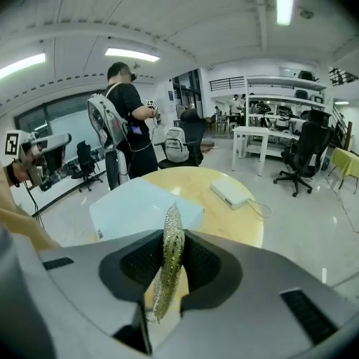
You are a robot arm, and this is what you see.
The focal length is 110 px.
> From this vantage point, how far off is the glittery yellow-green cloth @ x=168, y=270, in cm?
about 8.1 centimeters
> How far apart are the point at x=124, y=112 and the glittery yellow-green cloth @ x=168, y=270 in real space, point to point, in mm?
about 967 millimeters
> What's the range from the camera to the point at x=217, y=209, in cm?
about 34.4 centimeters
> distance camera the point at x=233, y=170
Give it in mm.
about 2093 millimeters
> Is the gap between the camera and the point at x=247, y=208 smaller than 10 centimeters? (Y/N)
N
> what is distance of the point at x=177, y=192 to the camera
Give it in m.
about 0.450 meters
